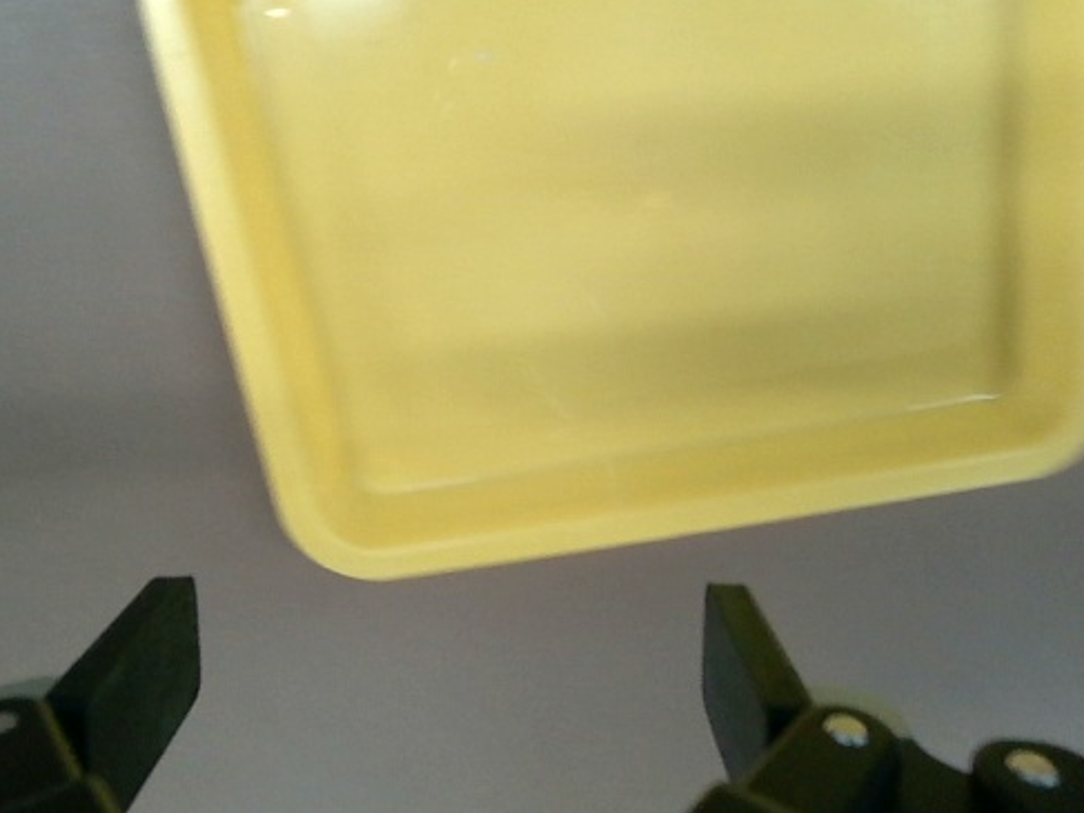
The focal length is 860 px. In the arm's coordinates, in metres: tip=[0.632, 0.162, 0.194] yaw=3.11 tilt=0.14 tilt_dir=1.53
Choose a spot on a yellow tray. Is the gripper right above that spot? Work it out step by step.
Yellow tray: pixel (659, 161)
Spot straight below the gripper: (483, 313)
Offset right in the image ≈ 0.070 m
Offset up in the image ≈ 0.060 m
Image right, in the arm's axes = (cos(yaw), sin(yaw)) = (cos(3.11), sin(3.11)) = (-1.000, 0.032)
Image up, in the arm's axes = (-sin(yaw), cos(yaw)) = (-0.032, -1.000)
Move = offset right * image right + offset up * image up = 0.070 * (-1.000, 0.032) + 0.060 * (-0.032, -1.000) = (-0.072, -0.058) m
New position = tip + move = (0.632, 0.162) + (-0.072, -0.058) = (0.560, 0.104) m
Distance to move = sqrt((-0.072)^2 + (-0.058)^2) = 0.092 m
Lined up (within 0.02 m)? 0.092 >= 0.02, so no
